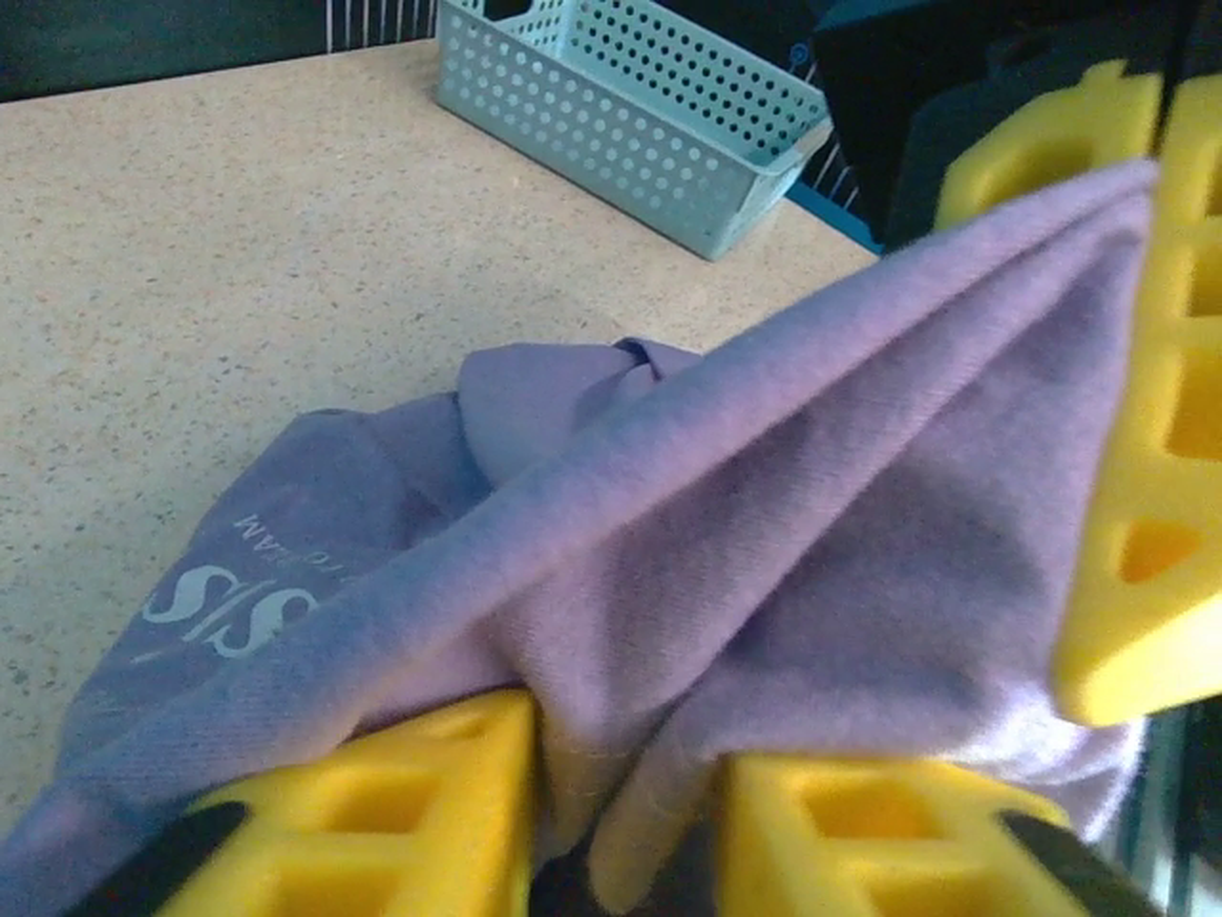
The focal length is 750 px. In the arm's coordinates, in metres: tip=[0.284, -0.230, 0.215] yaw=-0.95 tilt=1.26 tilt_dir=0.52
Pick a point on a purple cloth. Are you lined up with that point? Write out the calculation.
Purple cloth: pixel (795, 539)
Going straight down, the gripper lands at: (620, 730)
Error right in the image ≈ 0.006 m
Error up in the image ≈ 0.005 m
Image right, in the arm's axes = (cos(yaw), sin(yaw)) = (cos(-0.95), sin(-0.95)) = (0.582, -0.813)
Image up, in the arm's axes = (-sin(yaw), cos(yaw)) = (0.813, 0.582)
Move = error right · image right + error up · image up = 0.006 · (0.582, -0.813) + 0.005 · (0.813, 0.582) = (0.008, -0.002) m
New position = tip + move = (0.284, -0.230) + (0.008, -0.002) = (0.292, -0.232) m
Length of the move = √(0.008² + (-0.002)²) = 0.008 m
Lined up (within 0.02 m)? 0.008 < 0.02, so yes
